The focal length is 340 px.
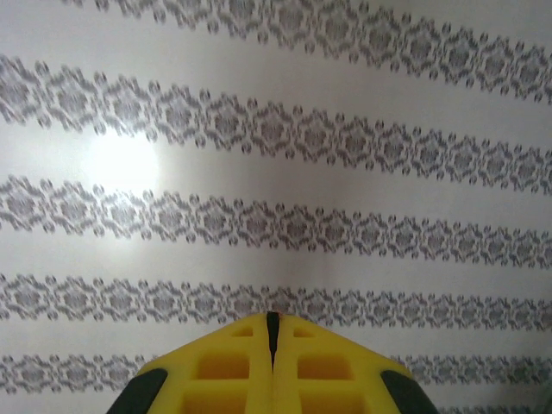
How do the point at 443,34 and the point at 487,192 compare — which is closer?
the point at 443,34

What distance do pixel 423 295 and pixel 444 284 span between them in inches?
1.67

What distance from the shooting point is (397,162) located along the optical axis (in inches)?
19.45

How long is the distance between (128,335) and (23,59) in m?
0.386

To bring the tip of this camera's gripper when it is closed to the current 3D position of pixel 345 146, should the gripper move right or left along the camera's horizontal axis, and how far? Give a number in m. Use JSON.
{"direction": "right", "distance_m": 0.104}

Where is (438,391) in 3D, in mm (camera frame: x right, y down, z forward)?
(339, 365, 675)

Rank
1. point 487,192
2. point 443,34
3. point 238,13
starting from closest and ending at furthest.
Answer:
1. point 238,13
2. point 443,34
3. point 487,192

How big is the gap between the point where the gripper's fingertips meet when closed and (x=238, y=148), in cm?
37.3

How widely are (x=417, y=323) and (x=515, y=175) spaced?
0.298 m

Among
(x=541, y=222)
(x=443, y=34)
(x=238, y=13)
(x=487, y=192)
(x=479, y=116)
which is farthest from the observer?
(x=541, y=222)

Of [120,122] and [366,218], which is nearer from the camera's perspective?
[120,122]

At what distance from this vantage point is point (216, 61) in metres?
0.407

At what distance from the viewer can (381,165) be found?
49.1cm

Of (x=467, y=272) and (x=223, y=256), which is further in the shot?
(x=467, y=272)

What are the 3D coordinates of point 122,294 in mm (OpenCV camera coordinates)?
(-212, 121, 483)

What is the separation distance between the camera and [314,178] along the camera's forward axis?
47.9 centimetres

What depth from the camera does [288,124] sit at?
0.448m

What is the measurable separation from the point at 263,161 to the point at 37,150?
276 millimetres

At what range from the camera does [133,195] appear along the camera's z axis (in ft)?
1.446

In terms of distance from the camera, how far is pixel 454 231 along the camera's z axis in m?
0.552

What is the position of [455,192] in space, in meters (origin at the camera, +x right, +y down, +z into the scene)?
(0.291, -0.027, 0.528)

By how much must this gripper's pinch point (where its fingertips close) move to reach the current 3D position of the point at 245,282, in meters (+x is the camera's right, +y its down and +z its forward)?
(-0.039, 0.076, 0.421)

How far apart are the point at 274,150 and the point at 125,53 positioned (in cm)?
21.1

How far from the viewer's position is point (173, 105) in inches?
16.32

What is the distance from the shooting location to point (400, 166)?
49.6 centimetres

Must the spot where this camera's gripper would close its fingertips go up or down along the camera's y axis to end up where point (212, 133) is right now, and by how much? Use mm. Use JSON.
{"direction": "up", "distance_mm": 132}

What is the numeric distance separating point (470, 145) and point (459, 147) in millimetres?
18
